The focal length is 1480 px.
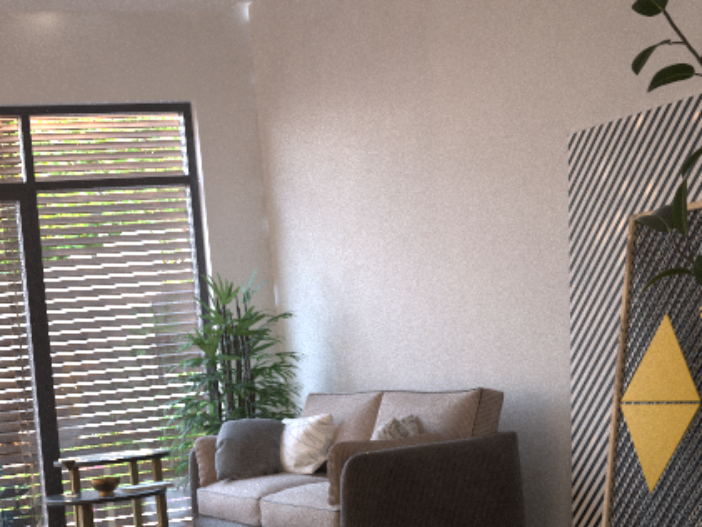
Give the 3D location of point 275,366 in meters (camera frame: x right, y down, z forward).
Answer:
(-0.48, 0.65, 9.31)

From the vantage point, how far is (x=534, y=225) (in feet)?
23.0

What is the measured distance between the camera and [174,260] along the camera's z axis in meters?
9.94

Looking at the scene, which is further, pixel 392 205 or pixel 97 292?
pixel 97 292

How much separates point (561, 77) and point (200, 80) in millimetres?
3791

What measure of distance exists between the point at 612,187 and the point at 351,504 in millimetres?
1785

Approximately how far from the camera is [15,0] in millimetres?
8897

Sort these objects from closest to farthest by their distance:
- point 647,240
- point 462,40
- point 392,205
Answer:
point 647,240
point 462,40
point 392,205

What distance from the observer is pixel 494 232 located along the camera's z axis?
7344 millimetres

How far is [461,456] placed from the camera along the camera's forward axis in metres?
6.72

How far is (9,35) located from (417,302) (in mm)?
3323

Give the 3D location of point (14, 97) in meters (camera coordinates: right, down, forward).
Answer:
(-2.15, -1.06, 9.42)

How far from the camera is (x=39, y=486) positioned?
942 cm

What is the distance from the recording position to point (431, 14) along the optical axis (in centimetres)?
780

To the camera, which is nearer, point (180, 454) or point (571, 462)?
point (571, 462)

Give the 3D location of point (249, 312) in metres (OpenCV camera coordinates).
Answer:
(-0.63, 0.31, 9.10)

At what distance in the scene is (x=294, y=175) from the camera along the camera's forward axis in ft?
31.5

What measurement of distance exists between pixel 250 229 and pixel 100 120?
1.23m

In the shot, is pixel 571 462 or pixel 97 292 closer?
pixel 571 462

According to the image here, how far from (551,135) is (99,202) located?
3.91 meters

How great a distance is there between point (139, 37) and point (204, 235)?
1.38 meters

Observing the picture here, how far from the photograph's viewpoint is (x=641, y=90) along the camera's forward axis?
6.20 metres

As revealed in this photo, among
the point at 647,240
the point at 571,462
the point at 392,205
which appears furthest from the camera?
the point at 392,205
